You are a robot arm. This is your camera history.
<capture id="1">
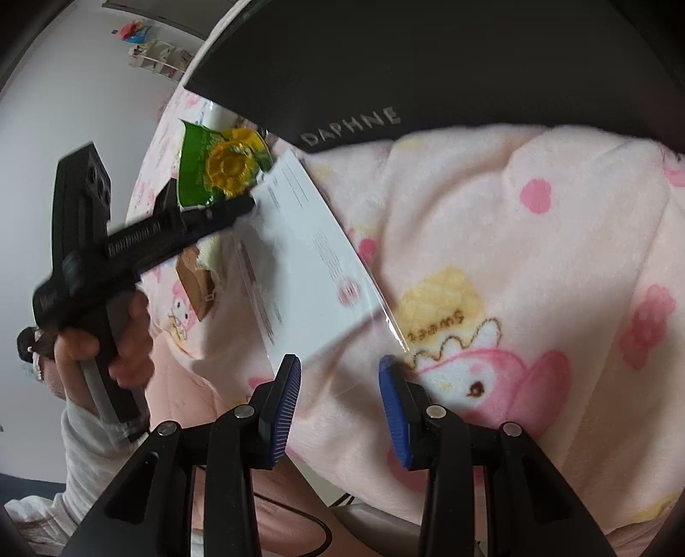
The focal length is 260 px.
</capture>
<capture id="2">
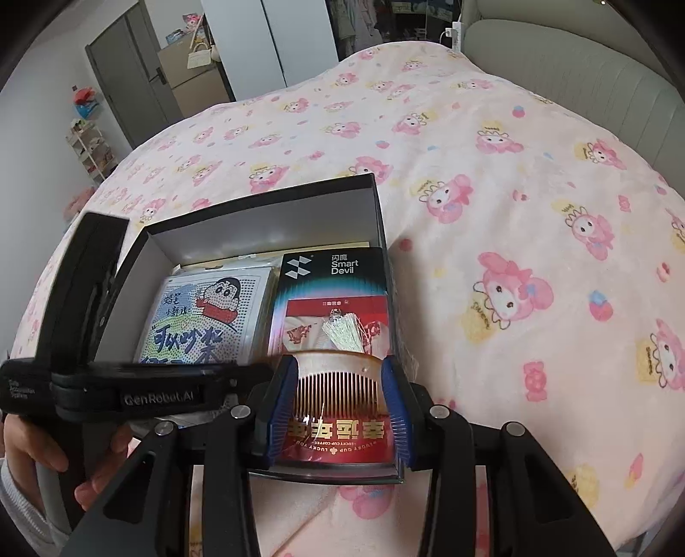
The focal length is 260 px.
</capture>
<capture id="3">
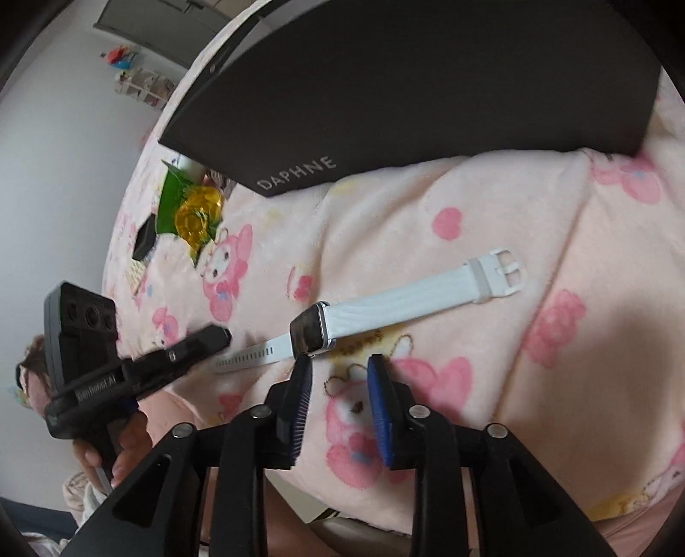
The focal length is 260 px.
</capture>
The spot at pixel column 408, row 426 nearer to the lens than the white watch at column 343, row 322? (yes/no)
Yes
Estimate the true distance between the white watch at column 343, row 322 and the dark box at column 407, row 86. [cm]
Approximately 10.6 centimetres
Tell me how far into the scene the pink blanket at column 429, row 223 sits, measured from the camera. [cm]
Approximately 11.2 centimetres
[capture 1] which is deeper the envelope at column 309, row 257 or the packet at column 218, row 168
The packet
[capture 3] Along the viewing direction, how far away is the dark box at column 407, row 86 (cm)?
Approximately 8.2 centimetres
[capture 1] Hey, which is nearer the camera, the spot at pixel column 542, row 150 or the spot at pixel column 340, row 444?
The spot at pixel column 542, row 150
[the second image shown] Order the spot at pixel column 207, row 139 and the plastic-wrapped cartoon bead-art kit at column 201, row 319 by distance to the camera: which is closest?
The plastic-wrapped cartoon bead-art kit at column 201, row 319
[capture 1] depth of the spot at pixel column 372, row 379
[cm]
Approximately 11.9 centimetres
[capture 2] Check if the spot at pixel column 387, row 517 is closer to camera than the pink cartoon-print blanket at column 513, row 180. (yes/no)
Yes
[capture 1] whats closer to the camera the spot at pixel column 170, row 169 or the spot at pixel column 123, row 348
The spot at pixel column 123, row 348
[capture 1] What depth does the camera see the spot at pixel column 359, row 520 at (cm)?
Approximately 21.5 centimetres
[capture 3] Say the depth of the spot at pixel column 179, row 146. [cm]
Approximately 12.8 centimetres
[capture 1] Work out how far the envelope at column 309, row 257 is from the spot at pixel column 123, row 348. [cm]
Approximately 13.4 centimetres
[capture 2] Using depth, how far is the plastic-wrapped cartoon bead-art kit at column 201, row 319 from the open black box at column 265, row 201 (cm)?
Approximately 13.8 centimetres
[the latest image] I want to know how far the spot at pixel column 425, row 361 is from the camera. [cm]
Approximately 10.2 centimetres
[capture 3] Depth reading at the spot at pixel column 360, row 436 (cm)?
Approximately 11.0 centimetres
